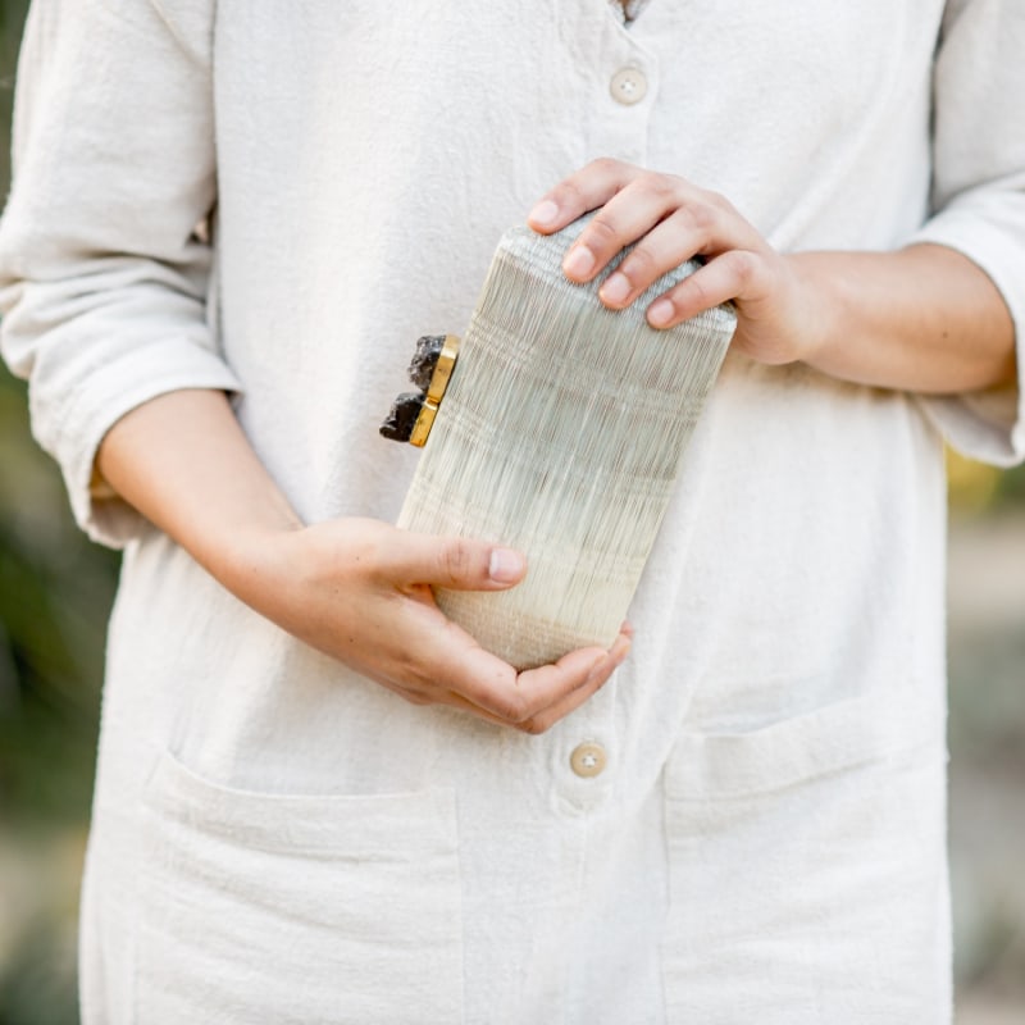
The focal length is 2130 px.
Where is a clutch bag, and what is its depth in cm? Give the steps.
Pixel: (555, 445)
Opposite edges: (520, 668), (586, 218)
Size in pixels = sqrt((586 - 520)**2 + (668 - 218)**2) = 455 px
True size ~ 19.5 cm
Depth = focal length * true size / size in pixels = 2130 * 19.5 / 455 = 91.3 cm
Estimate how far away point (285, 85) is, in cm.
102.8
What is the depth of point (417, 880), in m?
1.005
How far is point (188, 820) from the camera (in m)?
1.037
